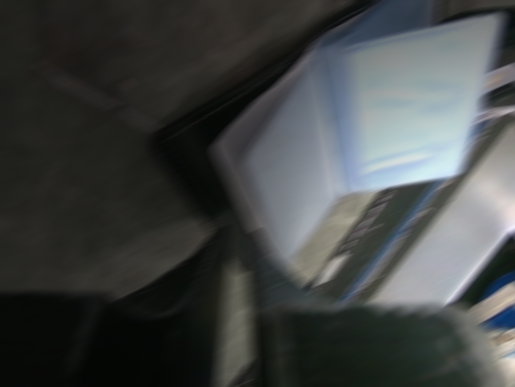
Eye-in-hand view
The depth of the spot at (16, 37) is 8.7 cm.
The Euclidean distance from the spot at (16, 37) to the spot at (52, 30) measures 0.9 cm.
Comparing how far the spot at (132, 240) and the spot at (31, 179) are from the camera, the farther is the spot at (132, 240).
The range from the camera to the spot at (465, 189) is 35.5 cm.
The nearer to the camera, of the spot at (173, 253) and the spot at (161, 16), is the spot at (161, 16).
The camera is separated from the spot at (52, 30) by 9.1 cm.
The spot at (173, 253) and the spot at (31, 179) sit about 7.0 cm from each other.
